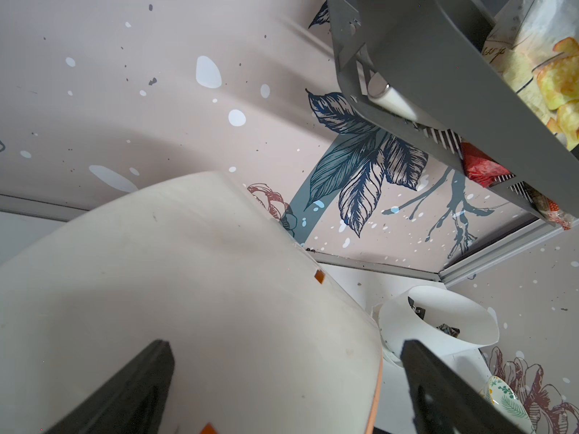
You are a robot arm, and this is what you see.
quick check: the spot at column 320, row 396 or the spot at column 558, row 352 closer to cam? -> Looks like the spot at column 320, row 396.
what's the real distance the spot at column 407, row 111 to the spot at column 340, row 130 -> I get 222 mm.
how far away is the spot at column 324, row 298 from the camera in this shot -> Roughly 156 mm.
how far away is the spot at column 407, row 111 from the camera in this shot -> Around 159 mm.
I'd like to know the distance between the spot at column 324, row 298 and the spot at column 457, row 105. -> I'd say 139 mm.
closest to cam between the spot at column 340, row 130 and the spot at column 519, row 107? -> The spot at column 519, row 107 is nearer the lens.
